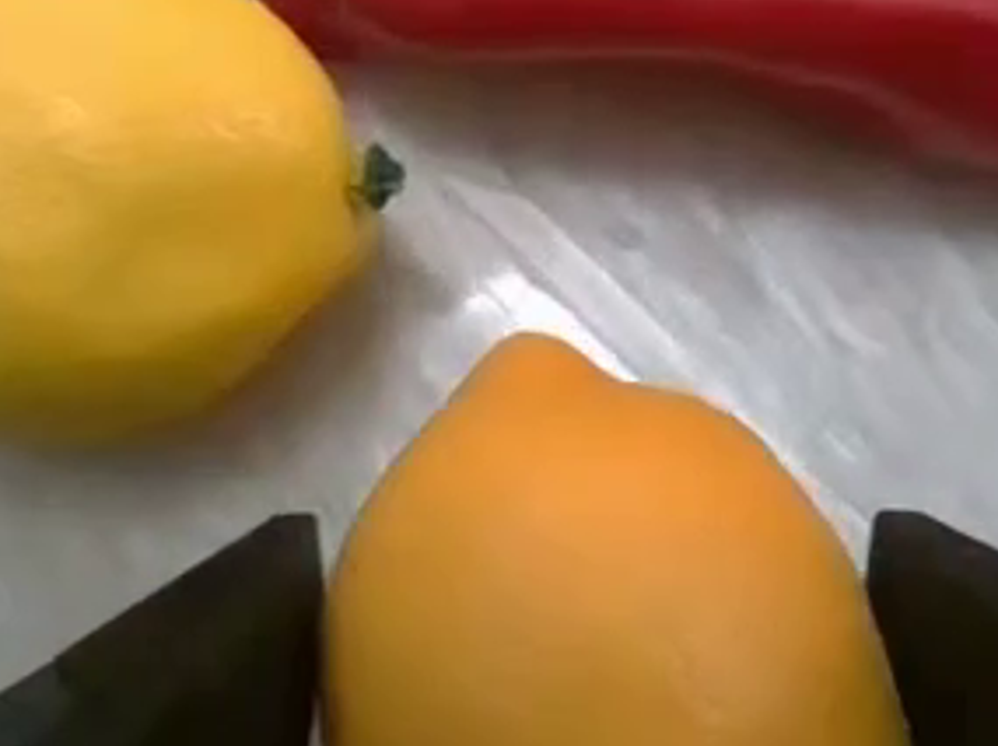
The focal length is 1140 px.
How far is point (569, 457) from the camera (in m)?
0.094
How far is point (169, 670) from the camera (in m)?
0.073
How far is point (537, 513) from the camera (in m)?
0.090
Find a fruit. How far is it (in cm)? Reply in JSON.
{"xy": [611, 723], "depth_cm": 8.2}
